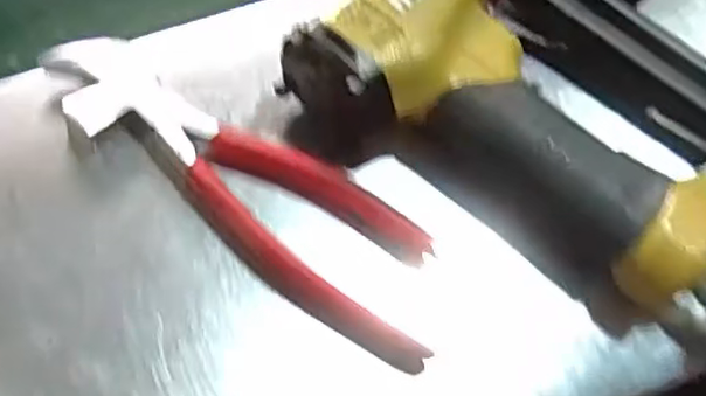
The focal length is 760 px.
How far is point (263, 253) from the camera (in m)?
0.298
